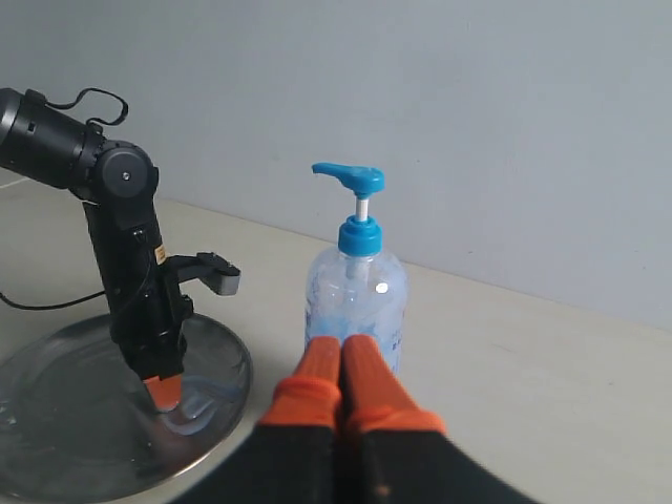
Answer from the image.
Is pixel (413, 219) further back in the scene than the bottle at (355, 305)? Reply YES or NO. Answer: YES.
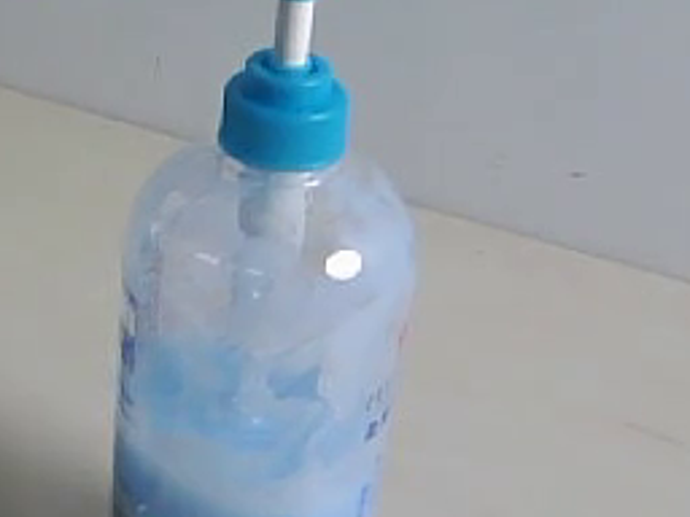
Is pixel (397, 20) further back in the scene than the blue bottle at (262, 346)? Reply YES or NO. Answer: YES.
